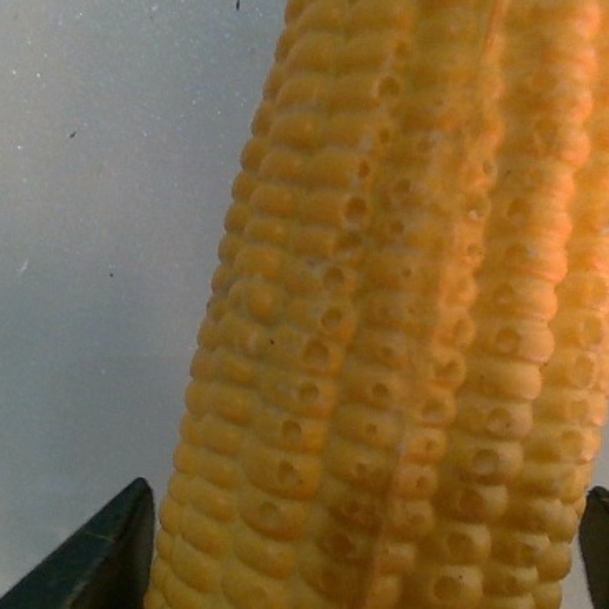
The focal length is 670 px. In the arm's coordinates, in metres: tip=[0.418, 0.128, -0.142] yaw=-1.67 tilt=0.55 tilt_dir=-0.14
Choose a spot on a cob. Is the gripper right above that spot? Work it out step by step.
Cob: at (413, 368)
Where the gripper would land: (365, 507)
Offset right in the picture ~ 0.001 m
Offset up in the picture ~ 0.021 m
Picture right, in the arm's axes = (cos(yaw), sin(yaw)) = (cos(-1.67), sin(-1.67)) = (-0.099, -0.995)
Picture up, in the arm's axes = (-sin(yaw), cos(yaw)) = (0.995, -0.099)
Move = offset right * picture right + offset up * picture up = 0.001 * (-0.099, -0.995) + 0.021 * (0.995, -0.099) = (0.021, -0.003) m
Target = tip + move = (0.418, 0.128) + (0.021, -0.003) = (0.439, 0.125) m
Length of the move = sqrt(0.021**2 + (-0.003)**2) = 0.021 m
Lined up (within 0.02 m)? 0.021 >= 0.02, so no
